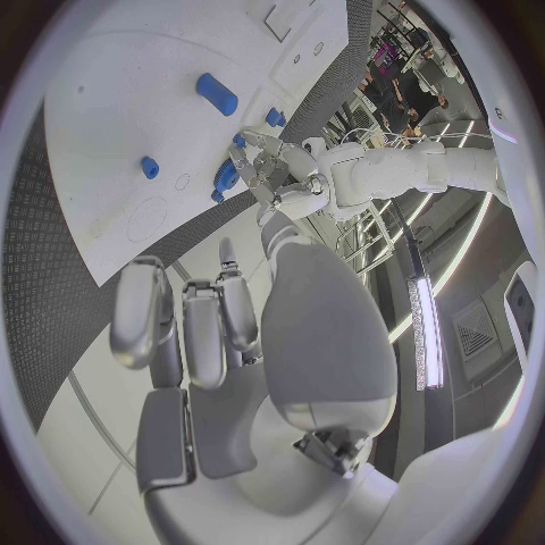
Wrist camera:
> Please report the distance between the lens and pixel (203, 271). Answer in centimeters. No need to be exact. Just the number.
115
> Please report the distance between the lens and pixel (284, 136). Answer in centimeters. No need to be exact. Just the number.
34
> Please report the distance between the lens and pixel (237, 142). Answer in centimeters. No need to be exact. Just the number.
20
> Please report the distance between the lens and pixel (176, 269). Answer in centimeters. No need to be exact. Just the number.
101
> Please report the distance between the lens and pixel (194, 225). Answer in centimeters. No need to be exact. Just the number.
31
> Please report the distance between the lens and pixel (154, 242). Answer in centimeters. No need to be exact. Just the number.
21
